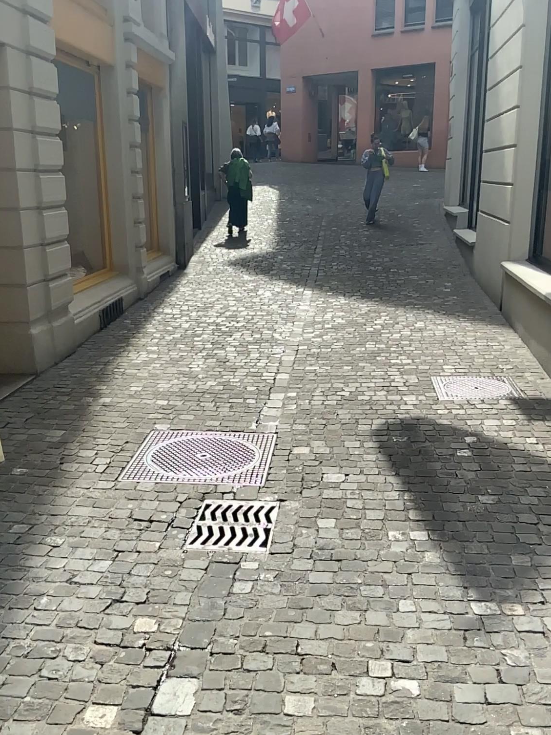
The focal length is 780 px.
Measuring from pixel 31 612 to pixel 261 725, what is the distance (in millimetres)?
1072

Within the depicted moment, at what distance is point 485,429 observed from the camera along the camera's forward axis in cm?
489

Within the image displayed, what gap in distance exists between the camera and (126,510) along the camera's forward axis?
150 inches

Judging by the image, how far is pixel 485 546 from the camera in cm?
338

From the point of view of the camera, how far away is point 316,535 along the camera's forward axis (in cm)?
354

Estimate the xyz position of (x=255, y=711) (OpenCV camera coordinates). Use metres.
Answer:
(-0.06, 1.04, 2.34)

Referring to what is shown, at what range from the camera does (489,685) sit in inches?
96.0

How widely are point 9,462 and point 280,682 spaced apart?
2461 mm

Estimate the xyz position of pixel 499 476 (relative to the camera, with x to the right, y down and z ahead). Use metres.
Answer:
(1.20, 0.59, 4.15)

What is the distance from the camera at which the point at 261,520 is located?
3.71 meters

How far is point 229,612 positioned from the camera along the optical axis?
290 cm

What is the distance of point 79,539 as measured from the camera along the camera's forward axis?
351cm

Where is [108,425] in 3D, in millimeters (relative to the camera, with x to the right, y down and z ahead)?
(-1035, 361, 4824)

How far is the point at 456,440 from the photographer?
4719 mm

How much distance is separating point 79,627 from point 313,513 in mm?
1345
